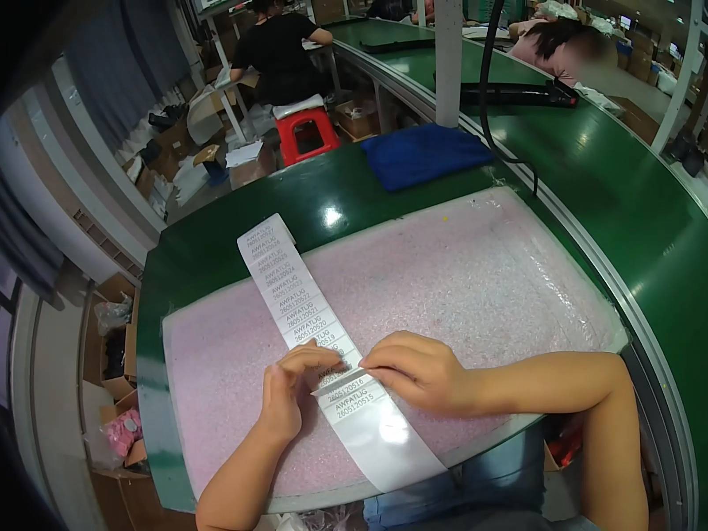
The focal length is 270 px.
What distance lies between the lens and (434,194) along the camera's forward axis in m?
0.439

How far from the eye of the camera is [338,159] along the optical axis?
1.769 feet

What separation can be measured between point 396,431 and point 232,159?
1.974 m

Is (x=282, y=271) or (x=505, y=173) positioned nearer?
(x=282, y=271)

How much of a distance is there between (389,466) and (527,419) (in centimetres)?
16.5

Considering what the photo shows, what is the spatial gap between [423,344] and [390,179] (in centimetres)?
32.5

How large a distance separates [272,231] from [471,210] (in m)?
0.303

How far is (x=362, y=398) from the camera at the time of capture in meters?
0.278

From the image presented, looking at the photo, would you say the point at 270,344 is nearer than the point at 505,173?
Yes

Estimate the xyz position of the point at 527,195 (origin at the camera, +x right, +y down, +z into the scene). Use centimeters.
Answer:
(30.1, -12.5, 39.8)

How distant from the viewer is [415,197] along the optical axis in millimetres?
442

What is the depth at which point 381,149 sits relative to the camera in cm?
50.3

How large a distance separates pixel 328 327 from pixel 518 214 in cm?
33.4

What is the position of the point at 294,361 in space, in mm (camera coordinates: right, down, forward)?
(-59, 91, 249)

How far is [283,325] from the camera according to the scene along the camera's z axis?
349 mm

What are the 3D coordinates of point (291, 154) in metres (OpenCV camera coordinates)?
(-0.425, -0.721, 1.661)

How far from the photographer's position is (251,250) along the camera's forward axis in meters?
0.383

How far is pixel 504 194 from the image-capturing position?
15.80 inches

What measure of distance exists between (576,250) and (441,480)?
499 millimetres

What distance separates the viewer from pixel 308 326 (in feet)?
1.126
